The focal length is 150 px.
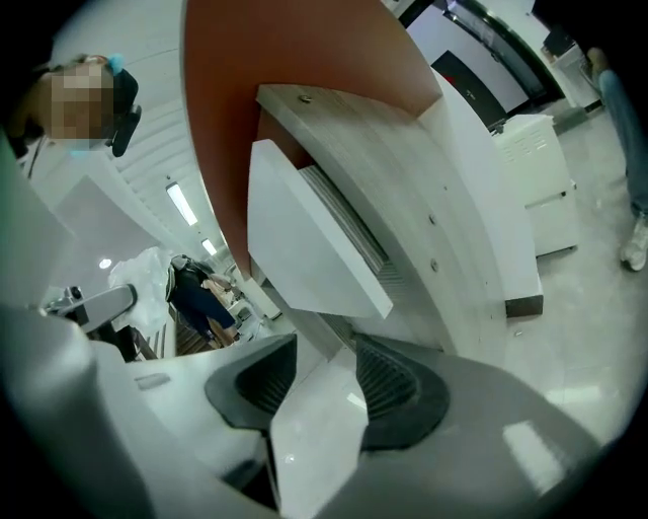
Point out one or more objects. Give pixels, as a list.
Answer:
- pale box [303,233]

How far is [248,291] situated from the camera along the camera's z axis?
1.638 m

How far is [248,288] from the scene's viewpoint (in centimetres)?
164.3

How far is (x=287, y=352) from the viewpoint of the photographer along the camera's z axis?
8.5cm

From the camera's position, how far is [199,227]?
9.624ft
